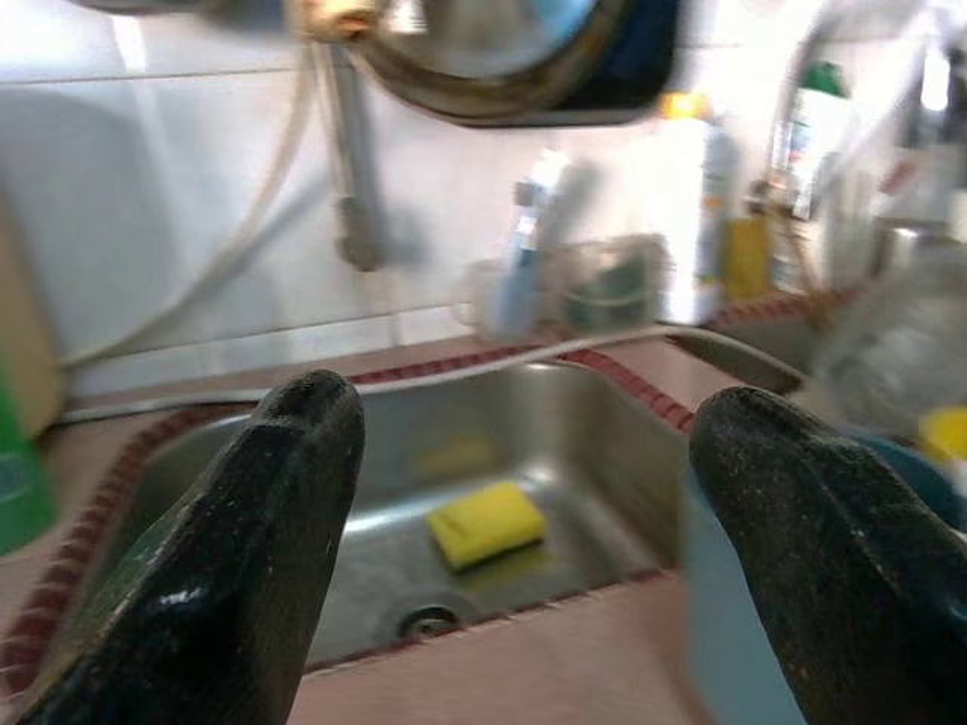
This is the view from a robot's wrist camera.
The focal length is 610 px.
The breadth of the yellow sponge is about 6.7 cm.
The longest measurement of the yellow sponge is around 9.9 cm.
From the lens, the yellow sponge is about 55.7 cm away.
